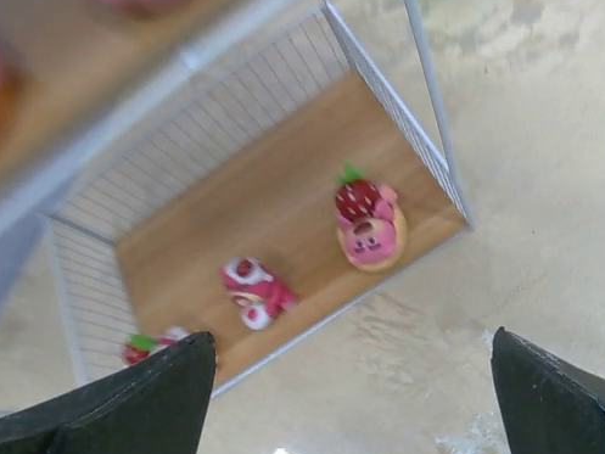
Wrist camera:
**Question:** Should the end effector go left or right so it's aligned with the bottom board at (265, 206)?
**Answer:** left

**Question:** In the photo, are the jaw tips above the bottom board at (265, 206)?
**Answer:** no

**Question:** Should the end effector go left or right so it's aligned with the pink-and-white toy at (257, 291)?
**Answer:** left

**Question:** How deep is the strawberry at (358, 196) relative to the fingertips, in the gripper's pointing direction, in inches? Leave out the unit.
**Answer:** 7.0

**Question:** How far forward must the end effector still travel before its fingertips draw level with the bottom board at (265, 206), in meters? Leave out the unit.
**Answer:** 0.240

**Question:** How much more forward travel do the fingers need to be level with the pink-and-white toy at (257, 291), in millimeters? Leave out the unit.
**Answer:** 135

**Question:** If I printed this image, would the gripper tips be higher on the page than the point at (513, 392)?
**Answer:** yes

